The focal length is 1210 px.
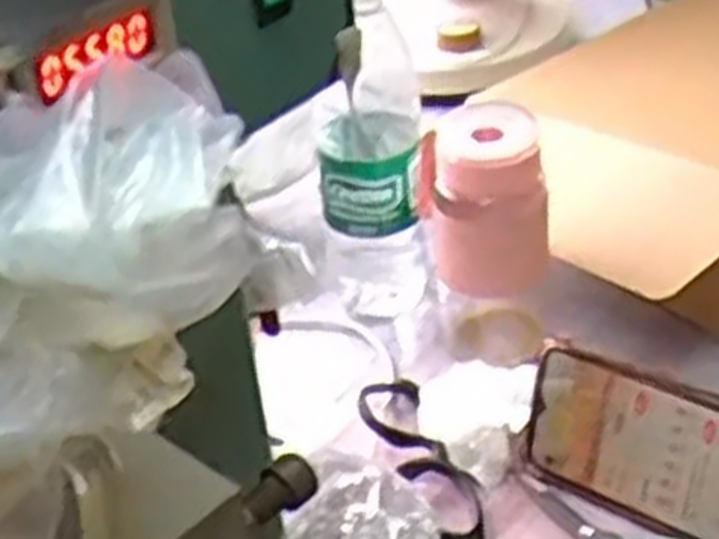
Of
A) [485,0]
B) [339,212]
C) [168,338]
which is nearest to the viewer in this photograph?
[168,338]

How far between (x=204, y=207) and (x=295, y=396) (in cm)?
60.1

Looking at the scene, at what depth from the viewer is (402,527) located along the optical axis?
51.6 cm

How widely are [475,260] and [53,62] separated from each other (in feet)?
1.50

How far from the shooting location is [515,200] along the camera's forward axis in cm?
68.7

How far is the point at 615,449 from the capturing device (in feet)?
2.05

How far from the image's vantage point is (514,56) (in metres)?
1.06

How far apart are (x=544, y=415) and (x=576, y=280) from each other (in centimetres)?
10.5

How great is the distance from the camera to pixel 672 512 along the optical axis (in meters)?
0.61

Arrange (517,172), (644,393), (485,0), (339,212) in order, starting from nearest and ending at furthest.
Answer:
1. (644,393)
2. (517,172)
3. (339,212)
4. (485,0)

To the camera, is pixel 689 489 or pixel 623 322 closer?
pixel 689 489

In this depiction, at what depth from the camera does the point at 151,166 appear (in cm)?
15.0

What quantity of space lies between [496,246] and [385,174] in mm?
89

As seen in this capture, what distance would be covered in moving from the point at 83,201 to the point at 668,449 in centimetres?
50.7

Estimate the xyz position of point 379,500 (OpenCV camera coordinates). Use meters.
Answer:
(0.009, 0.101, 0.526)

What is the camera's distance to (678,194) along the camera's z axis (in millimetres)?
723

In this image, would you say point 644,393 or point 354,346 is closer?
point 644,393

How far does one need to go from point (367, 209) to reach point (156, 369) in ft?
1.91

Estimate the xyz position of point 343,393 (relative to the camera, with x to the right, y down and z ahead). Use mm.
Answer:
(-9, 73, 718)

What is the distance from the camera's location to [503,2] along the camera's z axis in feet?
3.66

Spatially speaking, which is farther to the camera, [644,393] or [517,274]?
[517,274]

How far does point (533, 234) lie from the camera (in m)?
0.70

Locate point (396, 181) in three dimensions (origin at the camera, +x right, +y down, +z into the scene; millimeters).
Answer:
(22, -53, 743)
